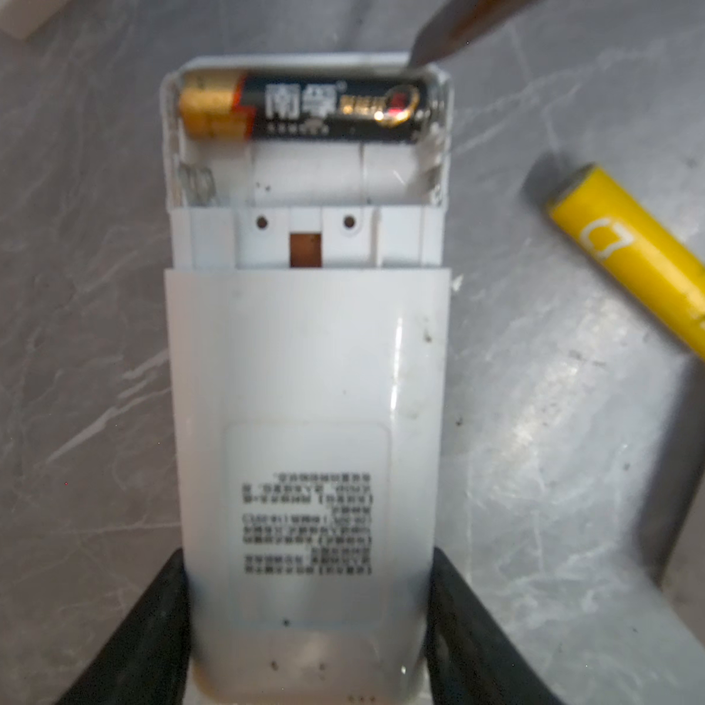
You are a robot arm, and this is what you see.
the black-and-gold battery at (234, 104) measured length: 44 mm.
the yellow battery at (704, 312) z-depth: 68 mm.
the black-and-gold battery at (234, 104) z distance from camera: 68 mm.
